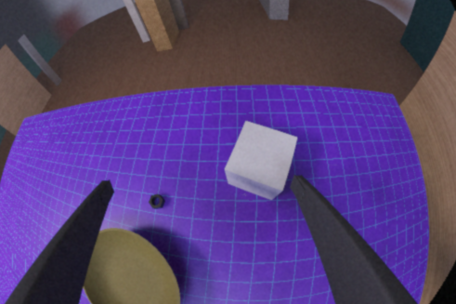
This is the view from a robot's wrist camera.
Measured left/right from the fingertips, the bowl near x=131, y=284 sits 84 millimeters left.
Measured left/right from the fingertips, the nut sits 56 millimeters left.
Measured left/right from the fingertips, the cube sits 50 millimeters right.
